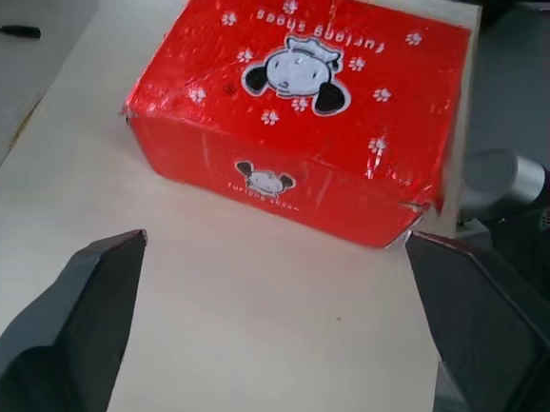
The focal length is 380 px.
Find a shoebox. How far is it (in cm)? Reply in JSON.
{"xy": [307, 110], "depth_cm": 22.7}
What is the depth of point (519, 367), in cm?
6.2
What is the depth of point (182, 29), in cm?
25.4
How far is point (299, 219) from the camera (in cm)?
27.6
